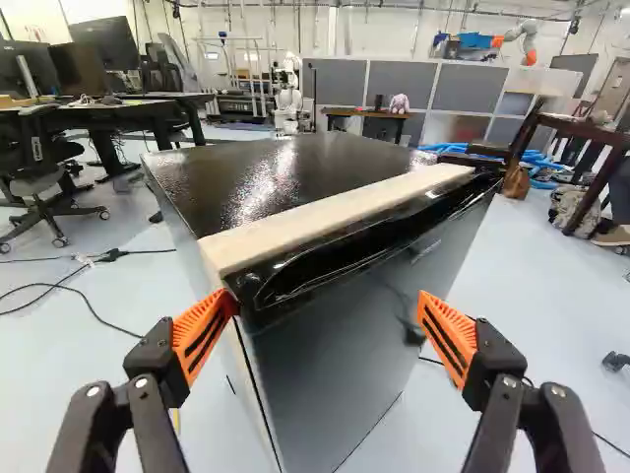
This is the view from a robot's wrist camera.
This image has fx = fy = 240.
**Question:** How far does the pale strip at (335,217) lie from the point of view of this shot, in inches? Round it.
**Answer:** 9 in

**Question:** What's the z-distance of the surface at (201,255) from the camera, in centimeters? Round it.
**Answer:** 20 cm

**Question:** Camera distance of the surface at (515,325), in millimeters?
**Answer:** 1126 mm

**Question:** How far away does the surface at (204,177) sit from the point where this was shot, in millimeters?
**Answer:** 306 mm

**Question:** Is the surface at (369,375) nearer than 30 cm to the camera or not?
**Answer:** No

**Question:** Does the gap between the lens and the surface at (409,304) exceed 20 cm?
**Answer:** Yes

